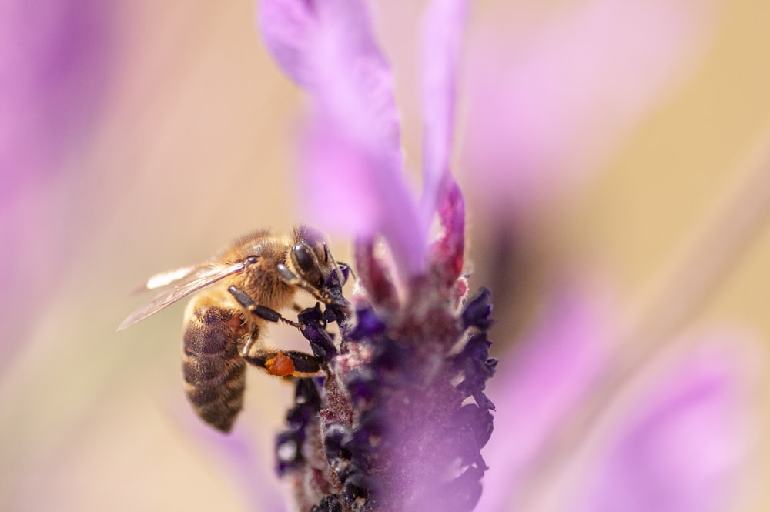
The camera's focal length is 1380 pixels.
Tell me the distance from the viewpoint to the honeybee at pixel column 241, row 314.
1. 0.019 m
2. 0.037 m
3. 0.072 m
3

